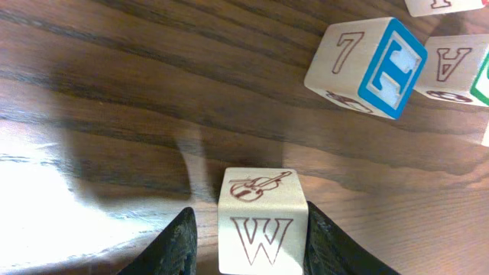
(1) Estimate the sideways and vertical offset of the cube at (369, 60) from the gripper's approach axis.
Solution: To line the gripper up with the cube at (369, 60) in its own frame, it should move 4.5 cm right and 5.9 cm up.
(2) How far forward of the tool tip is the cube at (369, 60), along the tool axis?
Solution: Still 2.0 cm.
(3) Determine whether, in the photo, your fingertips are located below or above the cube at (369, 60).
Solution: In the photo, the fingertips are below the cube at (369, 60).
